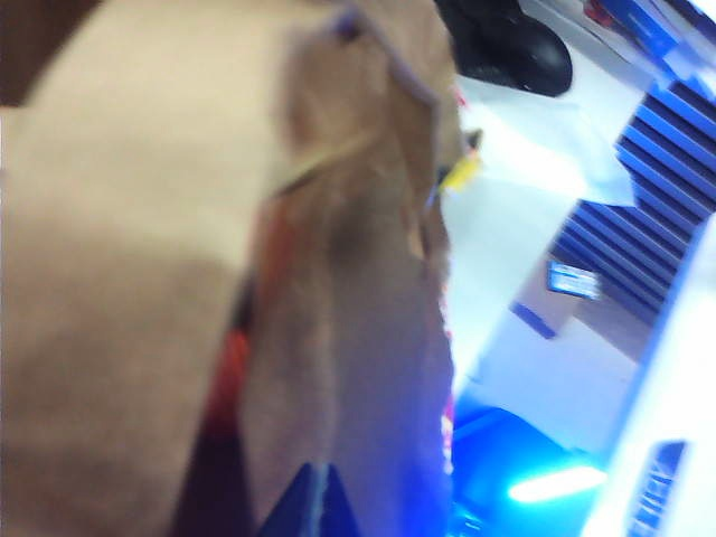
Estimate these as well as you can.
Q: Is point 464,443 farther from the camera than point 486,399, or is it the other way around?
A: Point 486,399 is more distant.
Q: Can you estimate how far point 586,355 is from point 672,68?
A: Around 34.7 in, point to point.
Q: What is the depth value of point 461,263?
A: It's 17.9 in away.
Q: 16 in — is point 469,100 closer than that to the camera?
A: No
